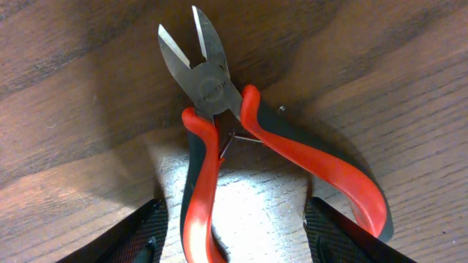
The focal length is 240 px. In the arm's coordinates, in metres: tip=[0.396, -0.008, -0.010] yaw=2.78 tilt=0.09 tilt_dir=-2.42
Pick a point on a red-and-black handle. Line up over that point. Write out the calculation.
Red-and-black handle: pixel (300, 146)
Where the gripper would land: (231, 212)
Error right in the picture ≈ 0.022 m
Error up in the picture ≈ 0.034 m
Picture right, in the arm's axes = (cos(yaw), sin(yaw)) = (cos(2.78), sin(2.78)) = (-0.935, 0.354)
Picture up, in the arm's axes = (-sin(yaw), cos(yaw)) = (-0.354, -0.935)
Move = error right * picture right + error up * picture up = 0.022 * (-0.935, 0.354) + 0.034 * (-0.354, -0.935) = (-0.033, -0.024) m
New position = tip + move = (0.396, -0.008) + (-0.033, -0.024) = (0.363, -0.032) m
Length of the move = sqrt((-0.033)^2 + (-0.024)^2) = 0.041 m
Already lined up (within 0.02 m)? 0.041 >= 0.02, so no
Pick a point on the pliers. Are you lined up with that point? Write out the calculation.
Pliers: pixel (203, 80)
Where the gripper would land: (231, 212)
Error right in the picture ≈ -0.008 m
Error up in the picture ≈ 0.055 m
Picture right, in the arm's axes = (cos(yaw), sin(yaw)) = (cos(2.78), sin(2.78)) = (-0.935, 0.354)
Picture up, in the arm's axes = (-sin(yaw), cos(yaw)) = (-0.354, -0.935)
Move = error right * picture right + error up * picture up = -0.008 * (-0.935, 0.354) + 0.055 * (-0.354, -0.935) = (-0.012, -0.054) m
New position = tip + move = (0.396, -0.008) + (-0.012, -0.054) = (0.384, -0.062) m
Length of the move = sqrt((-0.012)^2 + (-0.054)^2) = 0.055 m
Lined up (within 0.02 m)? 0.055 >= 0.02, so no
